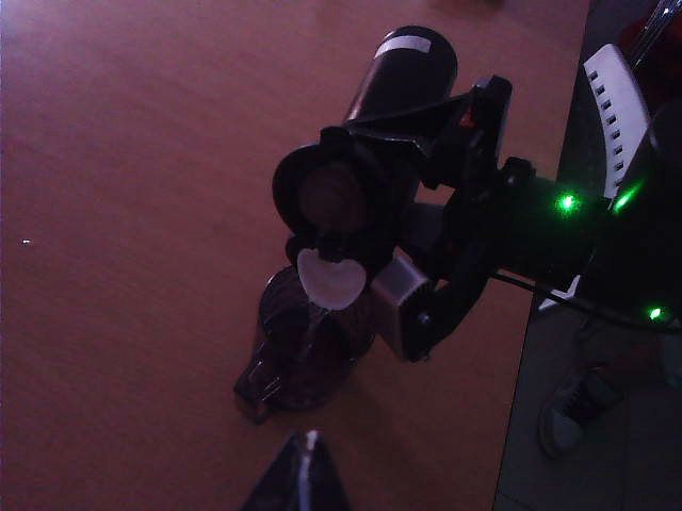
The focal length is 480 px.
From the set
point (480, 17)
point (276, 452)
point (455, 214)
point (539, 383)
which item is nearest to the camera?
point (455, 214)

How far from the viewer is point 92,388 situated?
0.345 m

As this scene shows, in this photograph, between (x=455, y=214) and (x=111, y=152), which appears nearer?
(x=455, y=214)

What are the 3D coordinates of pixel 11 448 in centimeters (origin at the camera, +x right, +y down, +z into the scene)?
(-21.9, 12.4, 31.2)

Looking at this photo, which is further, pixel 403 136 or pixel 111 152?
pixel 111 152

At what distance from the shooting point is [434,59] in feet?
1.059

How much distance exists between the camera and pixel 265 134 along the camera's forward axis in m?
0.529

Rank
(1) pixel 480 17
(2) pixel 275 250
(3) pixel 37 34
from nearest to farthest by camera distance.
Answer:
(2) pixel 275 250
(3) pixel 37 34
(1) pixel 480 17

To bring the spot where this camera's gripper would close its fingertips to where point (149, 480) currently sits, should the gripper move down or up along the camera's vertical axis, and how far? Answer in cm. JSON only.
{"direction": "down", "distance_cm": 11.0}

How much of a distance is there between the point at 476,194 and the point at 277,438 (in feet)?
0.747

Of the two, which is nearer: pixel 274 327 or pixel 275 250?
pixel 274 327

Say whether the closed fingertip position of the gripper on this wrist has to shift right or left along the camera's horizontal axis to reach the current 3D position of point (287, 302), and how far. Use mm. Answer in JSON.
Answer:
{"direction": "left", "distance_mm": 32}

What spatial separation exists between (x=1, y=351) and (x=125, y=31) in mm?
399

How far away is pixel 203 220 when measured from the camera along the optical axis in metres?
0.446

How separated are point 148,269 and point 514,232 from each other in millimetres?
295

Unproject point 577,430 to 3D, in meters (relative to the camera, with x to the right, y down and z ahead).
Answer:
(0.562, 0.431, 1.205)

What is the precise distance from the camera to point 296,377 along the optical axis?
30.7 centimetres

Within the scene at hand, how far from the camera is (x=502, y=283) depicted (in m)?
0.490

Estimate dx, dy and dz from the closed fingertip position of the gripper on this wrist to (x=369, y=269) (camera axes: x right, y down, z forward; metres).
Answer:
(0.020, -0.031, 0.163)

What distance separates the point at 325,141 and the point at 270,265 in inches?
9.25

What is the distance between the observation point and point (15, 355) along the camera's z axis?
344mm

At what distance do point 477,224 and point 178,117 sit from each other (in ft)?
1.226

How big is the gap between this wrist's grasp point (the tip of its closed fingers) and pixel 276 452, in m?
0.279

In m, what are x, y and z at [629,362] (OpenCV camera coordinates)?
(0.677, 0.257, 1.179)

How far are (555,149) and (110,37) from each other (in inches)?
21.40

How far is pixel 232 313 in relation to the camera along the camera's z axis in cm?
40.2

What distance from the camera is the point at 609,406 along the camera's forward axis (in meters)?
1.208
